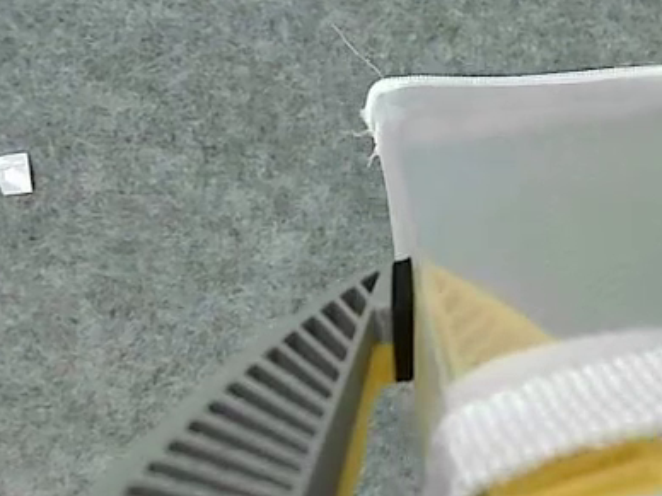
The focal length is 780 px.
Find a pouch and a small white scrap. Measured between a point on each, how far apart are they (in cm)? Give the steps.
Pouch: at (599, 205), depth ~ 20.6 cm
Small white scrap: at (11, 173), depth ~ 26.7 cm
Gap across the image ~ 18.9 cm
Depth gap = 26.7 - 20.6 = 6.1 cm
Distance = sqrt(gap across the image**2 + depth gap**2) = sqrt(18.9**2 + 6.1**2) = 19.9 cm
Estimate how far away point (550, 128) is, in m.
0.211
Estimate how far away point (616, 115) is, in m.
0.215
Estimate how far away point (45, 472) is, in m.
0.274
